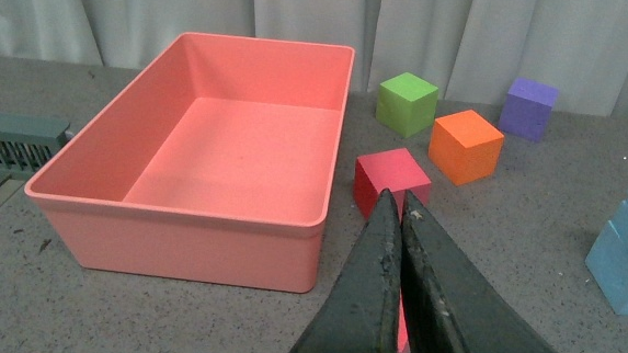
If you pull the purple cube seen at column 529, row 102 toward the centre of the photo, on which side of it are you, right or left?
Left
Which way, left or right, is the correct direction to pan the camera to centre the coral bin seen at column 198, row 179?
Left
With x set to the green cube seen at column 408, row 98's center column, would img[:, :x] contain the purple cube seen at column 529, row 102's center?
No
